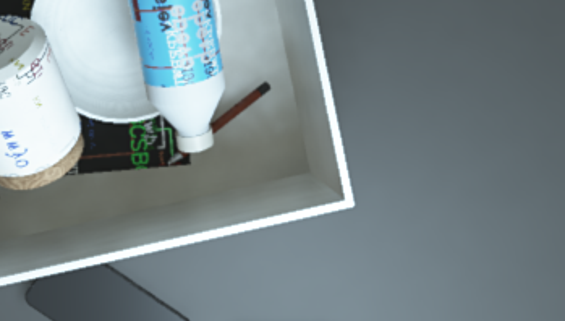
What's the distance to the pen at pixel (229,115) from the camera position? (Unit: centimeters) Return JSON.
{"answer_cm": 78.6}
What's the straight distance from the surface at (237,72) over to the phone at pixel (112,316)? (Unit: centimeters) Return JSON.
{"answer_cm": 25.6}
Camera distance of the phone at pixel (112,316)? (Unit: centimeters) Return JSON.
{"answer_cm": 80.9}
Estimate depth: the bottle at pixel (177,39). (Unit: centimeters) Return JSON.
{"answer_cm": 63.8}
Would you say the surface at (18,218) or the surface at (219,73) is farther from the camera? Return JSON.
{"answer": "surface at (18,218)"}
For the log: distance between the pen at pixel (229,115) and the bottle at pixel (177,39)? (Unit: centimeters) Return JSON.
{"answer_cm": 15.9}
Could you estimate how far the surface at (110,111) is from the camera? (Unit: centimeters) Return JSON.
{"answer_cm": 71.2}
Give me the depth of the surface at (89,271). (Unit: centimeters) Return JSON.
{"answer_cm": 80.1}
